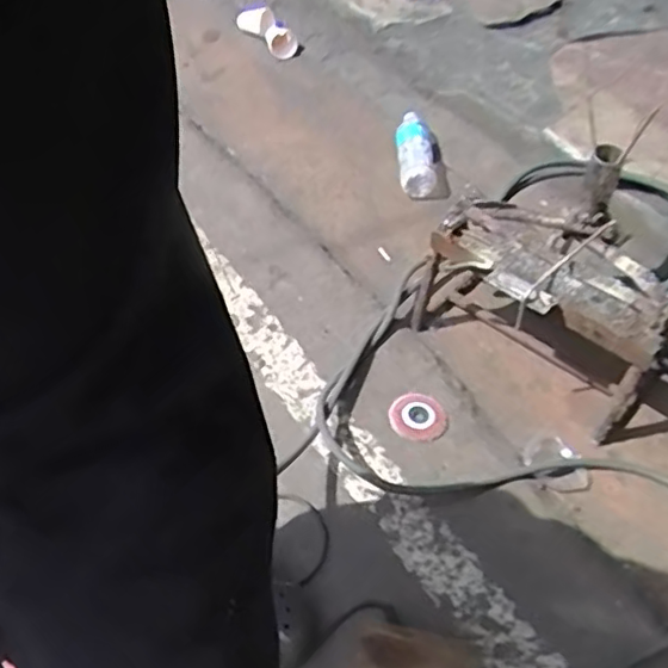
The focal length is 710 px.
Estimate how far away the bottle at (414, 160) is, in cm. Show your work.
Edge pixels: (410, 111), (422, 199)
Real size ≈ 20.2 cm
Apparent size = √((422 − 410)² + (199 − 111)²) = 89 px
Depth = focal length × real size / apparent size = 710 × 20.2 / 89 = 161.1 cm
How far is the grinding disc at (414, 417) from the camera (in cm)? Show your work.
Edge pixels: (387, 417), (447, 417)
Real size ≈ 10.1 cm
Apparent size = 447 − 387 = 60 px
Depth = focal length × real size / apparent size = 710 × 10.1 / 60 = 119.5 cm
